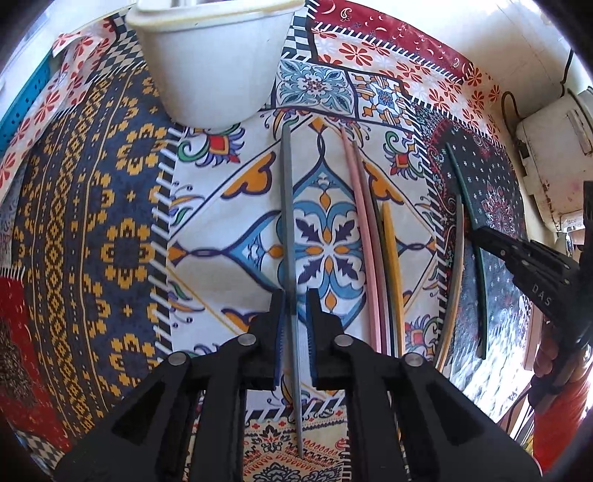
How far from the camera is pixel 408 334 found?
14.3cm

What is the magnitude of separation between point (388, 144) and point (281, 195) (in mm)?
102

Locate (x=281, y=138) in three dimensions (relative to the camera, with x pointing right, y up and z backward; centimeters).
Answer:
(-1.0, 6.7, -14.3)

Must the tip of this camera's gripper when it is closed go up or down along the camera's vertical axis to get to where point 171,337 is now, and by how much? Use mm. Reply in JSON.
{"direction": "down", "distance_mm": 23}

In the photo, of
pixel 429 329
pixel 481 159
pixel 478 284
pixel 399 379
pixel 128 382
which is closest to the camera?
pixel 399 379

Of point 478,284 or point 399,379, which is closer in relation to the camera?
point 399,379

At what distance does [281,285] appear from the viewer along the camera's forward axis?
12.9cm

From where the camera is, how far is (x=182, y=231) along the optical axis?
0.12 m

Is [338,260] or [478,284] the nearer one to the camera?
[338,260]

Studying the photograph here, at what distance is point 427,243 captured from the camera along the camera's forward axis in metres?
0.16

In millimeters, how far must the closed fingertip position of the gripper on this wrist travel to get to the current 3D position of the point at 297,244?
31

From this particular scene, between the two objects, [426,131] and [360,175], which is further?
[426,131]

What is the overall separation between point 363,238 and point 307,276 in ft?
0.14

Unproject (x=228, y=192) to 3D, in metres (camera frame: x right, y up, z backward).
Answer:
(-0.041, 0.027, -0.130)

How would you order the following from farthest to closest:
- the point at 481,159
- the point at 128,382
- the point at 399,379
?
the point at 481,159, the point at 128,382, the point at 399,379

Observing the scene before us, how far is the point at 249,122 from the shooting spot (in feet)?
0.46

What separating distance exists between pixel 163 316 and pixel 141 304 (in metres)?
0.02

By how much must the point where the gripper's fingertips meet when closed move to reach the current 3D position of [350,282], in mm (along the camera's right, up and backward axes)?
(34, 7, -8)

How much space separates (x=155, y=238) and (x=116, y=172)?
59 mm

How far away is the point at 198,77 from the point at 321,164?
95 millimetres

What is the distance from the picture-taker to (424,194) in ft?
0.54

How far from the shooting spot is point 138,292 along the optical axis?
10.8 cm

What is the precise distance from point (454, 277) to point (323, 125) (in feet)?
0.54

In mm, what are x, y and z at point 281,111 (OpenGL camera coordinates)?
(-11, 91, -146)

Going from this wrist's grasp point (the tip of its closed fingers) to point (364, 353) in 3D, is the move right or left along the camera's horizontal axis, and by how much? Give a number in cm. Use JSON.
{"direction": "right", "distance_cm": 2.4}

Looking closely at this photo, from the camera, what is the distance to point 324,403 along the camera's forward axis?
0.12m
